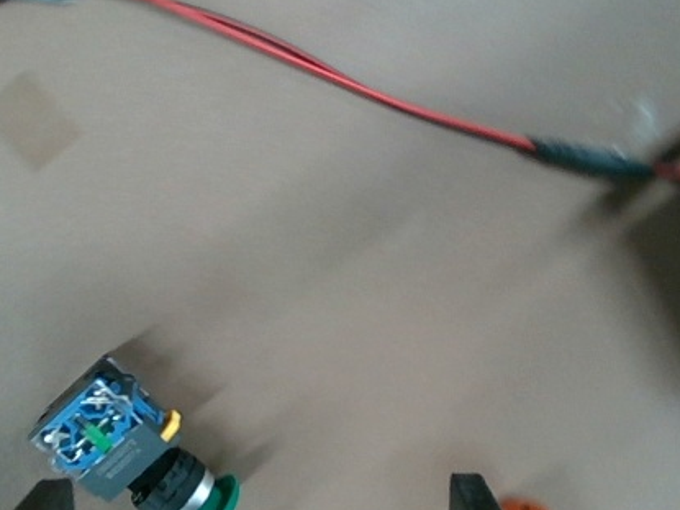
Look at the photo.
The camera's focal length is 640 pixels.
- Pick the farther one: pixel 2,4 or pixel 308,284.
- pixel 308,284
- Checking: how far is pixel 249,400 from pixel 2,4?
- 179 mm
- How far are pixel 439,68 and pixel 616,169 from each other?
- 92 mm
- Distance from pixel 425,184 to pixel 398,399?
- 95 mm
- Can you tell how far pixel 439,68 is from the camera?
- 264 mm
